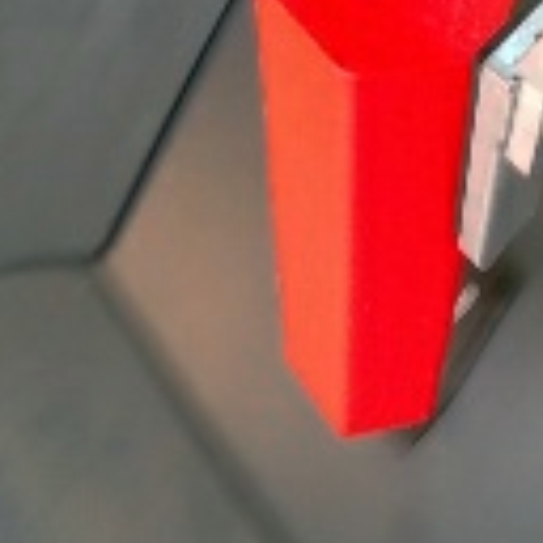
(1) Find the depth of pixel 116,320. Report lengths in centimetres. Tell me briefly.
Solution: Seen from the camera, pixel 116,320 lies at a depth of 58.1 cm.
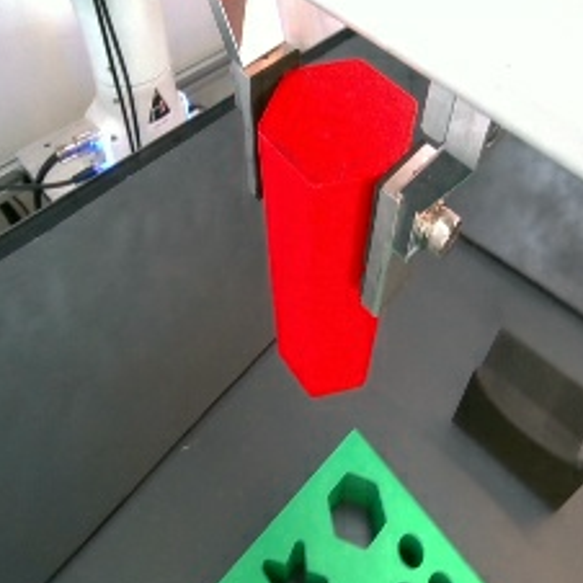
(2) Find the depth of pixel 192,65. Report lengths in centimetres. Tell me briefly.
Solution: Seen from the camera, pixel 192,65 lies at a depth of 94.8 cm.
